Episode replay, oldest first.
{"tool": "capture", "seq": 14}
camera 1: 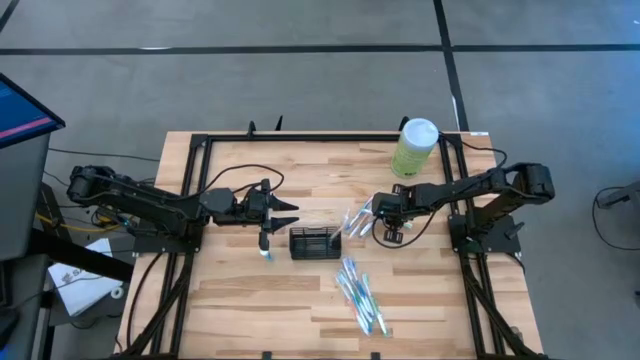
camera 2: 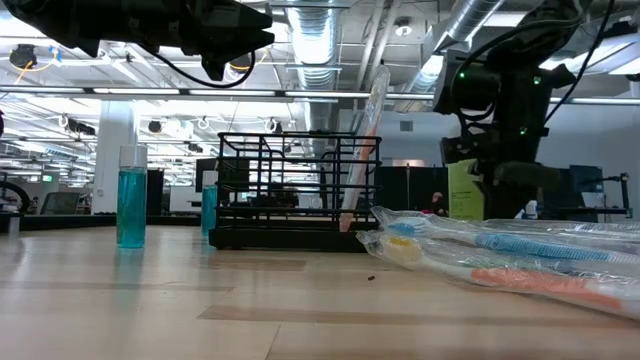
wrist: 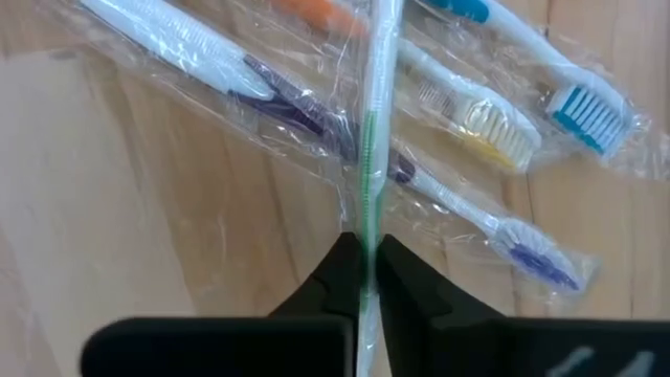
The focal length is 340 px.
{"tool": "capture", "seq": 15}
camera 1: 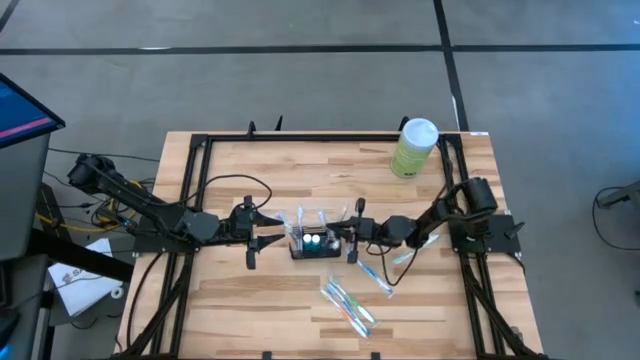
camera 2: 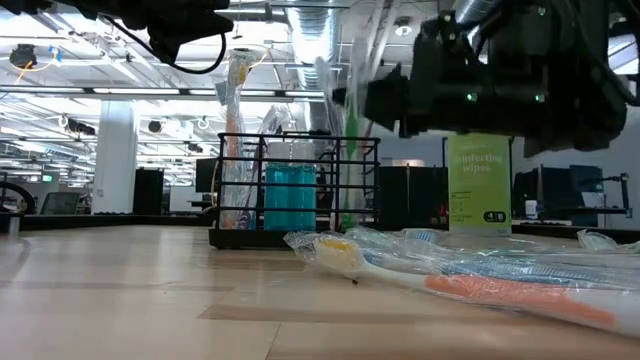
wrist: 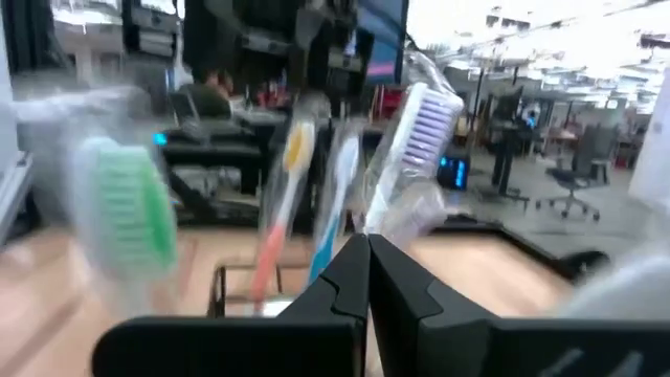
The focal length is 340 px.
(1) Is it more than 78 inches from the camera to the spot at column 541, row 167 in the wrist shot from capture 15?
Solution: yes
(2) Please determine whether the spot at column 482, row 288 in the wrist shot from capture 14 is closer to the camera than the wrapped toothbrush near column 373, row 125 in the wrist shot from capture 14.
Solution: no
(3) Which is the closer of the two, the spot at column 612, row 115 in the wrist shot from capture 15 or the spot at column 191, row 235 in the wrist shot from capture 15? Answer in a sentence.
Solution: The nearer to the camera, of the spot at column 612, row 115 in the wrist shot from capture 15 and the spot at column 191, row 235 in the wrist shot from capture 15, is the spot at column 191, row 235 in the wrist shot from capture 15.
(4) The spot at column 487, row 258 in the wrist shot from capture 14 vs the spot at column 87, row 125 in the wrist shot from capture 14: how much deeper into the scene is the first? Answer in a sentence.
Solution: The extra depth of the spot at column 487, row 258 in the wrist shot from capture 14 over the spot at column 87, row 125 in the wrist shot from capture 14 is 1.0 inches.
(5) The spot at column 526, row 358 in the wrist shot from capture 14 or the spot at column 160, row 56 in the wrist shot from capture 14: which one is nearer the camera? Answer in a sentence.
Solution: Between the spot at column 526, row 358 in the wrist shot from capture 14 and the spot at column 160, row 56 in the wrist shot from capture 14, the one closer to the camera is the spot at column 526, row 358 in the wrist shot from capture 14.
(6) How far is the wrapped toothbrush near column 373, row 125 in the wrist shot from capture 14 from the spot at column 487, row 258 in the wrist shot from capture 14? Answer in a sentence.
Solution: Taking depth into account, the wrapped toothbrush near column 373, row 125 in the wrist shot from capture 14 and the spot at column 487, row 258 in the wrist shot from capture 14 are 2.6 inches apart.
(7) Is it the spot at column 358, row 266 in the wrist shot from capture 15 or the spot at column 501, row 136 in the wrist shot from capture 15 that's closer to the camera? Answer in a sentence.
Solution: Checking the spot at column 358, row 266 in the wrist shot from capture 15 against the spot at column 501, row 136 in the wrist shot from capture 15, the one with less depth is the spot at column 358, row 266 in the wrist shot from capture 15.
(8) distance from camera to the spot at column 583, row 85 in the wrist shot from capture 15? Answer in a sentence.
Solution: From the lens, the spot at column 583, row 85 in the wrist shot from capture 15 is about 171.4 inches away.
